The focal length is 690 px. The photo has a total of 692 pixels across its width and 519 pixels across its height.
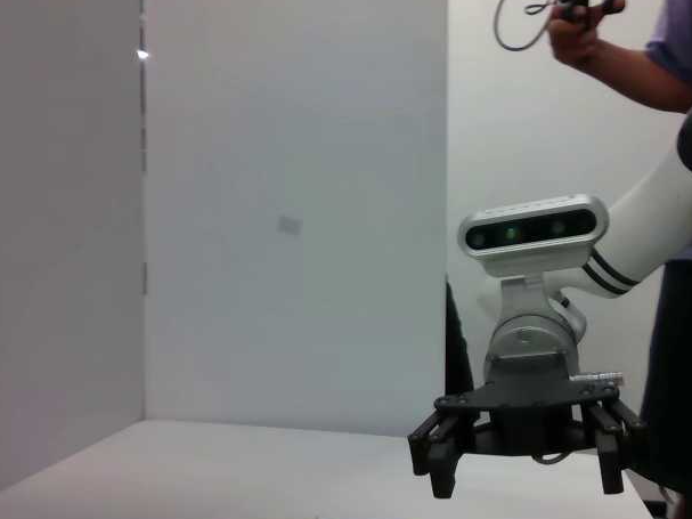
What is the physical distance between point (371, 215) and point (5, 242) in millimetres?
420

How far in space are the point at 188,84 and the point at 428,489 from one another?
1.883 ft

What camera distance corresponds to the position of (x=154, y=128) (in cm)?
90.4

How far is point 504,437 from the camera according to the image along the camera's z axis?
406mm

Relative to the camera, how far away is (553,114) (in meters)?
2.093

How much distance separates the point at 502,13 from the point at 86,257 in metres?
1.703

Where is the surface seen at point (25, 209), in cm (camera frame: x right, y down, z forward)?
(-31.3, -4.9, 67.9)

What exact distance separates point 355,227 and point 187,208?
22.2cm

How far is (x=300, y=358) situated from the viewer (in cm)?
89.3

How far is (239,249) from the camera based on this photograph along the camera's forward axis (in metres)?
0.901

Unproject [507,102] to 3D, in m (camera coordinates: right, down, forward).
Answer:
(0.484, -0.472, 2.105)

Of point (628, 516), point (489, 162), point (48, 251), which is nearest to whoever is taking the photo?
point (628, 516)

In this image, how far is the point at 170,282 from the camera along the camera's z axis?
2.989 feet

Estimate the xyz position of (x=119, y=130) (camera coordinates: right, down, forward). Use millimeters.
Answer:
(-276, -157, 846)

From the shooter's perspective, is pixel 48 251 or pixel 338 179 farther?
pixel 338 179

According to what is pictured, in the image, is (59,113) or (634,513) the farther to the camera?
(59,113)

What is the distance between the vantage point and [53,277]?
72.5 cm

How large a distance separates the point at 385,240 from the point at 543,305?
39.8 centimetres

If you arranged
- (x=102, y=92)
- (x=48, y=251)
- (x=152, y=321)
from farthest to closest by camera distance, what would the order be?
1. (x=152, y=321)
2. (x=102, y=92)
3. (x=48, y=251)

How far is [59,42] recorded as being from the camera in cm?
72.7

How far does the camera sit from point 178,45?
895 mm

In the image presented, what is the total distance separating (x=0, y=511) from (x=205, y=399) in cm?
32.7
